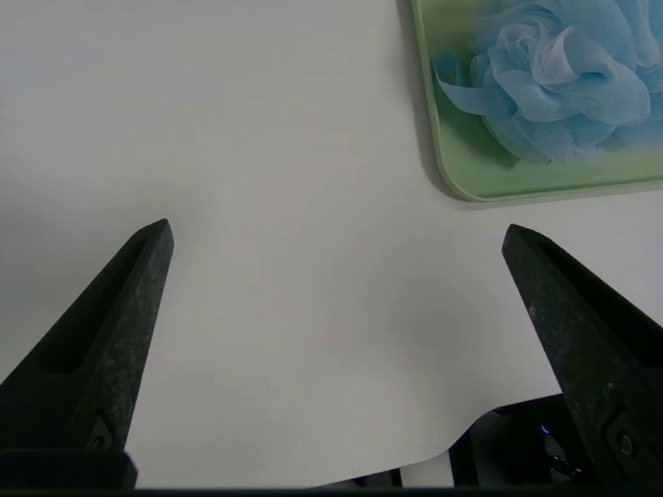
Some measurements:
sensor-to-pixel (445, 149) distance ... 323 millimeters
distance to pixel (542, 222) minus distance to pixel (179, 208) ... 65 millimeters
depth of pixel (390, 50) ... 321 millimeters
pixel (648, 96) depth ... 248 millimeters
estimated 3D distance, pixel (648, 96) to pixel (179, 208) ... 272 millimeters
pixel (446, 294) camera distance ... 314 millimeters
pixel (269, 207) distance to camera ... 288 millimeters
